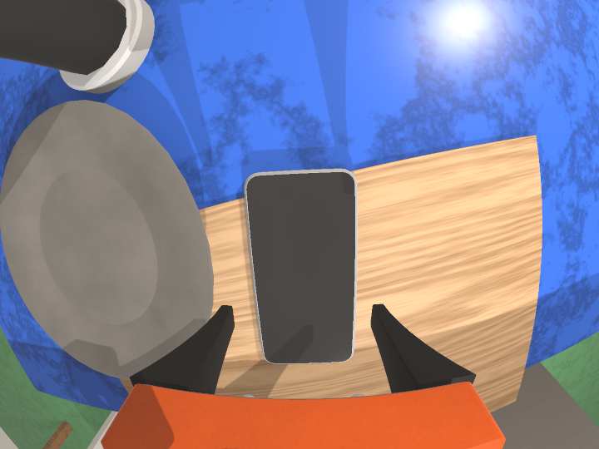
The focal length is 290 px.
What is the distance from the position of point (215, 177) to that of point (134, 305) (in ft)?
0.45

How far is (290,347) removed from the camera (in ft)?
0.72

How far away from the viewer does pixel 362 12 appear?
168 millimetres

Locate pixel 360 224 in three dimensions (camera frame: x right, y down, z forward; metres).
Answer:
(0.043, 0.000, 0.203)

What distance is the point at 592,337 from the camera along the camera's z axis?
3.493ft

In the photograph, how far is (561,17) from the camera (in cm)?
15.0

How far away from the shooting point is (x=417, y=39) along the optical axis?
17.2cm

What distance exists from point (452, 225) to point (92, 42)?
0.930 feet

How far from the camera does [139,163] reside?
183mm

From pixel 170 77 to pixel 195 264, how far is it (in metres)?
0.14

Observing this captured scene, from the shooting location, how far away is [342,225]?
0.20m

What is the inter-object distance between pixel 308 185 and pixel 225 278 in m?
0.10

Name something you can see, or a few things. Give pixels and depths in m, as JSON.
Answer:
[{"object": "phone", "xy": [304, 263], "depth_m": 0.203}, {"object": "plate", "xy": [104, 238], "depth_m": 0.208}]

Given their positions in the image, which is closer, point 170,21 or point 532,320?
point 170,21

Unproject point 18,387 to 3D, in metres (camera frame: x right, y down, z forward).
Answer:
(-2.313, 1.346, 1.351)

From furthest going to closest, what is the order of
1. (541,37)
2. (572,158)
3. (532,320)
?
(532,320), (572,158), (541,37)

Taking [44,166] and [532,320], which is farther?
[532,320]

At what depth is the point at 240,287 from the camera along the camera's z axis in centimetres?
21.8
